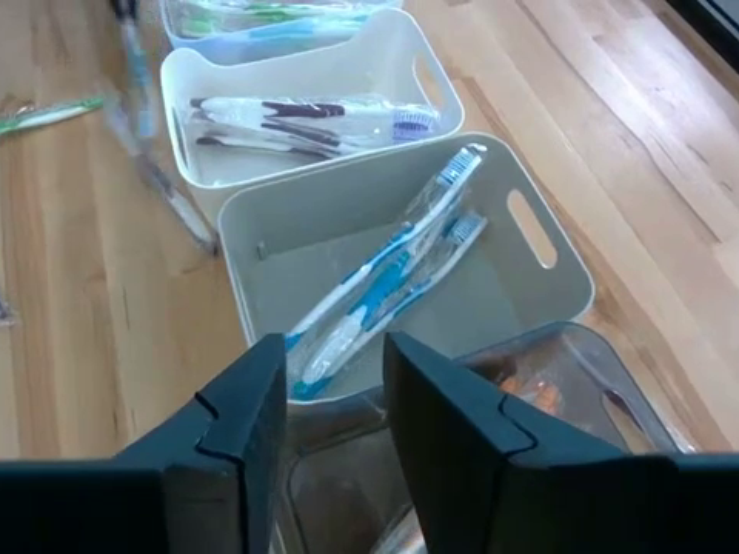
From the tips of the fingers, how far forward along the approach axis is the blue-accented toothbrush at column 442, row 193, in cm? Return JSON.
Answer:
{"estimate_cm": 22.0}
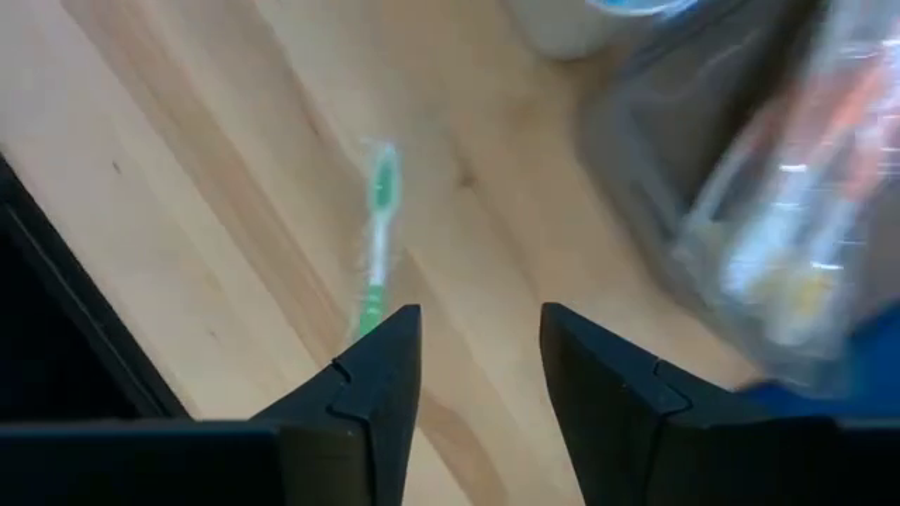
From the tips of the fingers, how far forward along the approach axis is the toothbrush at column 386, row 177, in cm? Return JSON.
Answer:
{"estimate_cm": 11.9}
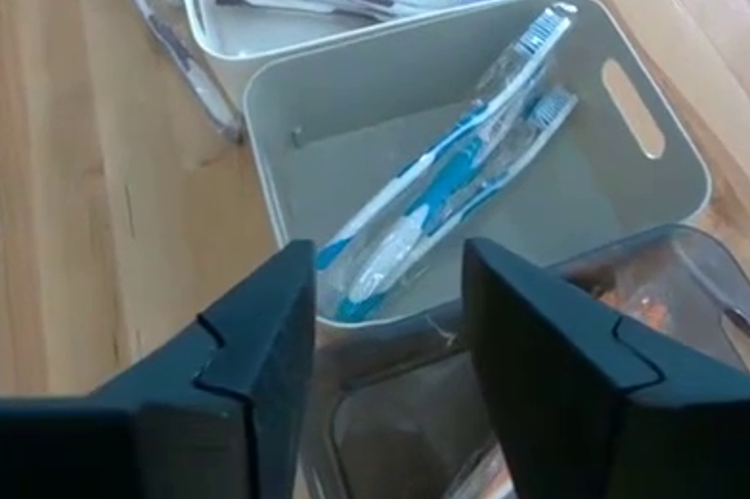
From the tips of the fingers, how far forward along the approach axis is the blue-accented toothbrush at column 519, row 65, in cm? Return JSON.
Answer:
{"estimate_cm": 22.0}
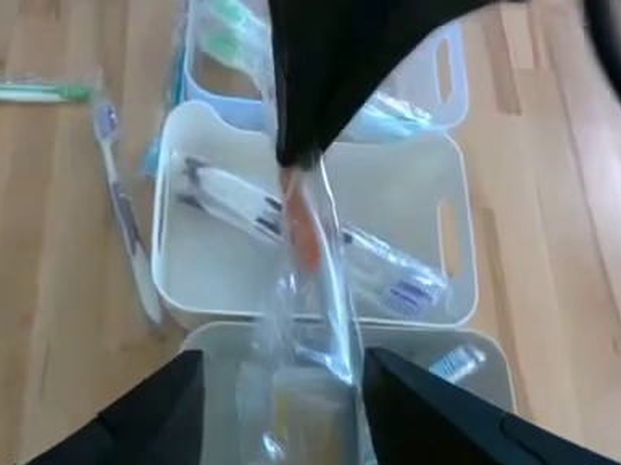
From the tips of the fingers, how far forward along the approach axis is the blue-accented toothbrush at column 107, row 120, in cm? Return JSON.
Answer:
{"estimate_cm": 32.2}
